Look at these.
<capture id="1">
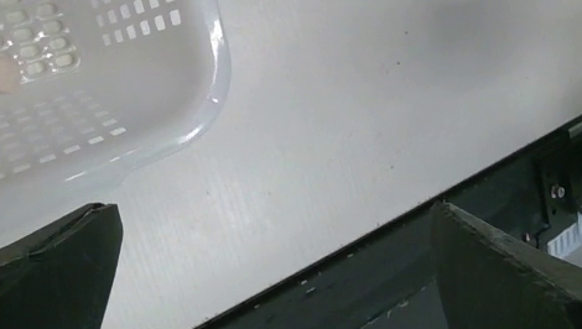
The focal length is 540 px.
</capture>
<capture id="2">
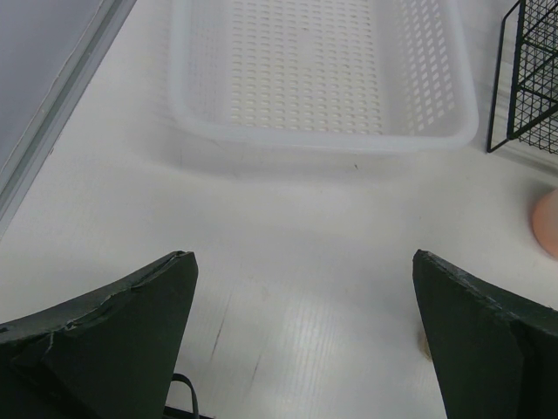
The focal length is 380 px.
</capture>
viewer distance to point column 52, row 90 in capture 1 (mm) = 293
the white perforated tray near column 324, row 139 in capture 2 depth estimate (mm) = 297
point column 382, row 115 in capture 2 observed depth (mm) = 430
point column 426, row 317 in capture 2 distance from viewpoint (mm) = 129
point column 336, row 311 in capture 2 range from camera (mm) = 361
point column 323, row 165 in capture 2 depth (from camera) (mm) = 407
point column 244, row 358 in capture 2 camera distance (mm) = 340
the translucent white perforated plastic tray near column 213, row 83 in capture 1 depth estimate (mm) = 231
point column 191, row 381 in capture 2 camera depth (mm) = 330
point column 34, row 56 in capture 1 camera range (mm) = 286
